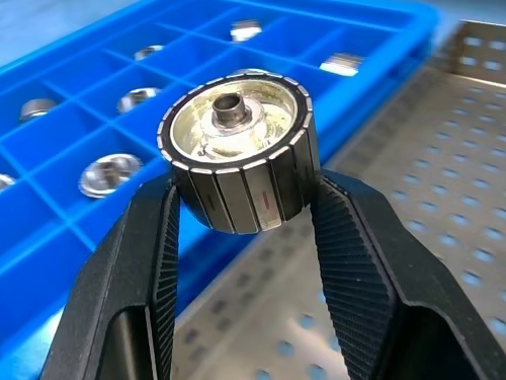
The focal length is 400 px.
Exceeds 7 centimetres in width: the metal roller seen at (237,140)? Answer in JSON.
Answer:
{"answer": false}
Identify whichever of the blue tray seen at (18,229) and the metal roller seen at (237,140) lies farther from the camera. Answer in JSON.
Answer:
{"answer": "blue tray"}
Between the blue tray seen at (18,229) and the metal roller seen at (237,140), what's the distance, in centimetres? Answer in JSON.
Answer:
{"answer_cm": 18.4}
